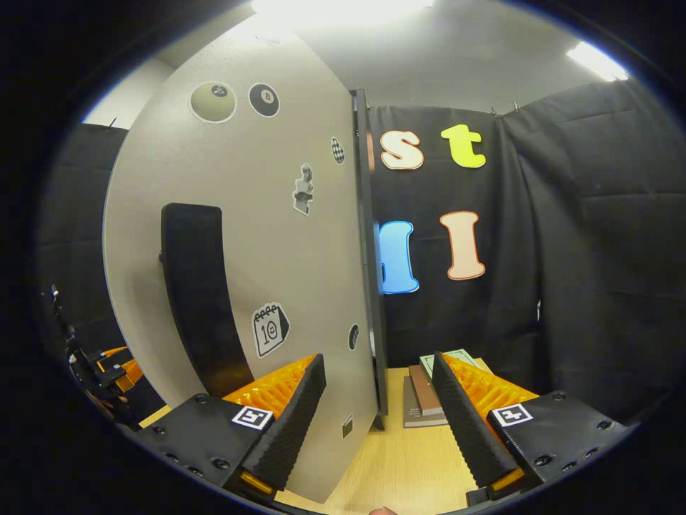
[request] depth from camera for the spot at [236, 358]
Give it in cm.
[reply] 11.8 centimeters
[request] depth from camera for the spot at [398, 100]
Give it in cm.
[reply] 90.1 centimeters
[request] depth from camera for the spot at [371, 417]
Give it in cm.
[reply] 36.6 centimeters
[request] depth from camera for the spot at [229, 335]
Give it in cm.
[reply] 11.8 centimeters
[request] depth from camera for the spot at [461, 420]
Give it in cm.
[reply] 6.8 centimeters
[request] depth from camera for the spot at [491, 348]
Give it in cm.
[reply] 79.1 centimeters
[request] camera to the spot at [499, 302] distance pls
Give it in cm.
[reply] 78.7 centimeters
